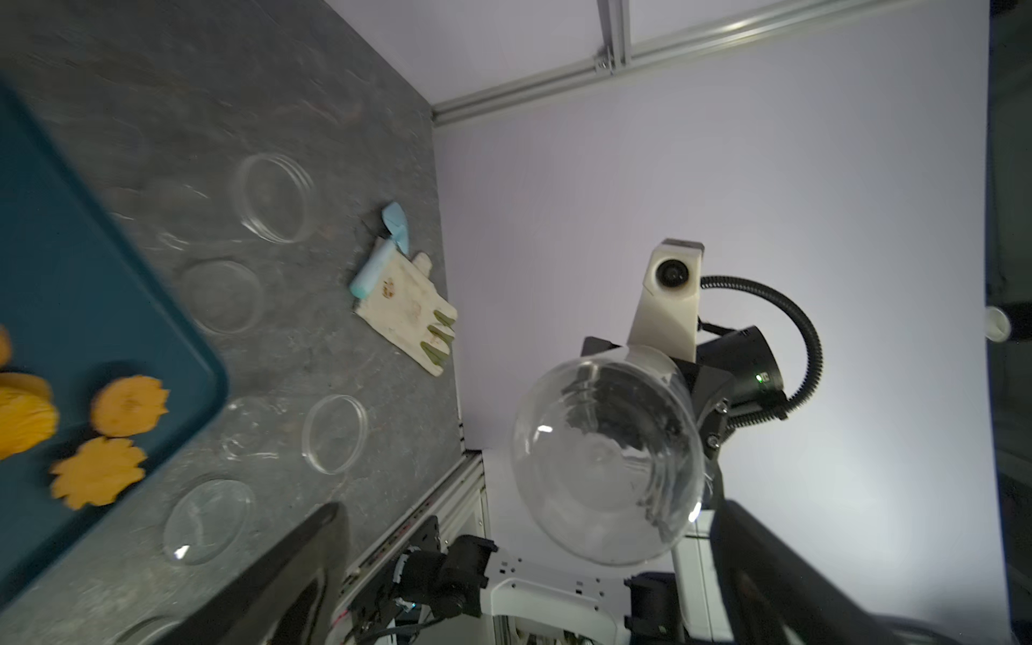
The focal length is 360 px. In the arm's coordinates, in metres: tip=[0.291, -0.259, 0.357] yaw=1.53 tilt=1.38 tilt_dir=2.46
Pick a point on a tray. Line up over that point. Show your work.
Tray: at (91, 316)
Where the gripper would land: left of the image
Gap right in the image: about 0.022 m
Gap up in the image: about 0.115 m
Image right, in the arm's axes = (cos(yaw), sin(yaw)) = (cos(1.53), sin(1.53)) = (0.041, 0.999)
Image up, in the arm's axes = (-sin(yaw), cos(yaw)) = (-0.999, 0.041)
Move = gap right * image right + gap up * image up = 0.022 * (0.041, 0.999) + 0.115 * (-0.999, 0.041) = (-0.114, 0.027) m
Goal = tip + move = (0.291, -0.259) + (-0.114, 0.027) = (0.177, -0.232) m
Distance to move = sqrt((-0.114)^2 + 0.027^2) = 0.117 m
Lined up before the move (within 0.02 m)? 0.117 >= 0.02, so no
